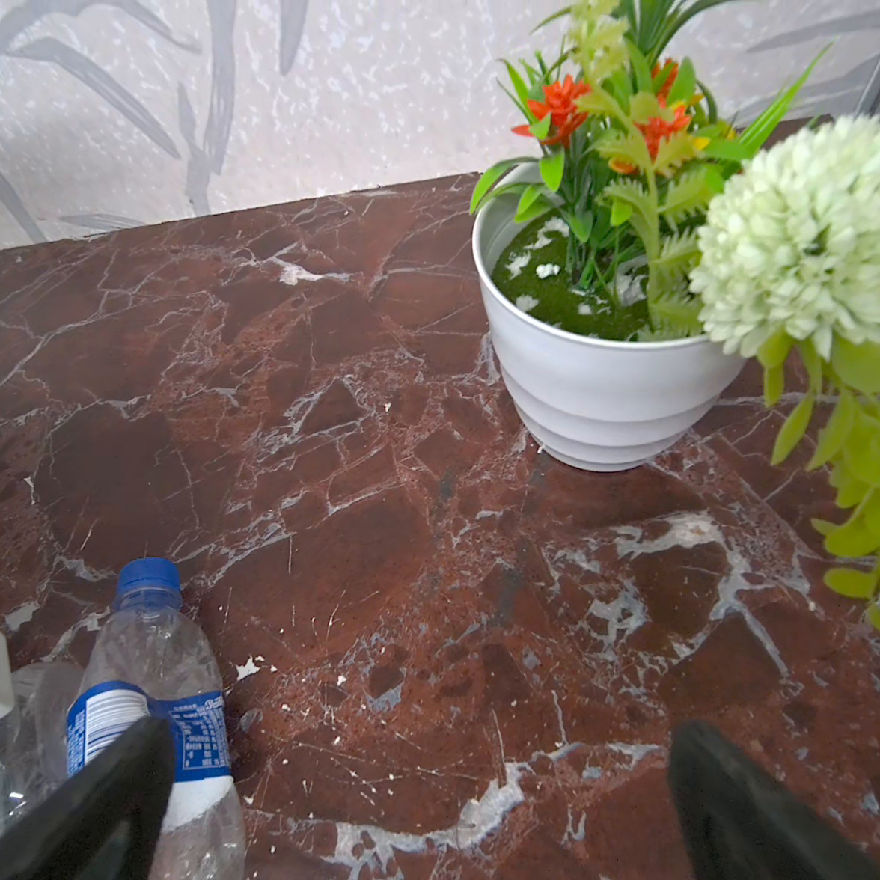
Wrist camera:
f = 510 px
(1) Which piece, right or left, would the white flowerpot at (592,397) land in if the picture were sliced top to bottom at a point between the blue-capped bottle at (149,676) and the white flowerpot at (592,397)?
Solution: right
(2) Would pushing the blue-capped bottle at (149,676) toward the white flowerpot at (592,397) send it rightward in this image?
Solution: yes
